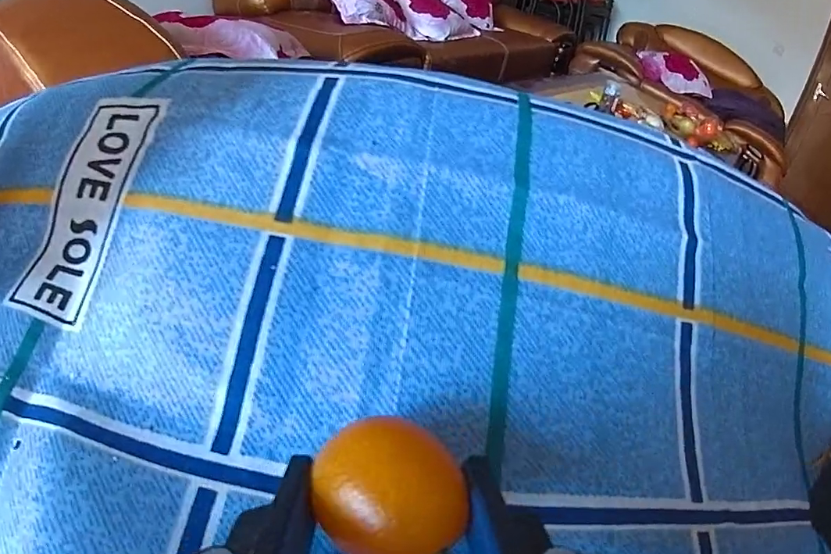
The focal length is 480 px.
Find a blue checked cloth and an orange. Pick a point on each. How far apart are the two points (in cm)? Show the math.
Blue checked cloth: at (402, 300), depth: about 14.8 cm
Orange: at (390, 495), depth: about 9.5 cm
Gap in the image plane: about 4.5 cm
Depth gap = 14.8 - 9.5 = 5.3 cm
Distance = sqrt(gap in the image plane^2 + depth gap^2) = sqrt(4.5^2 + 5.3^2) = 7.0 cm
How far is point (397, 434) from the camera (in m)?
0.105
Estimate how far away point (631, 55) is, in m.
2.406
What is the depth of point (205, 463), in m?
0.124
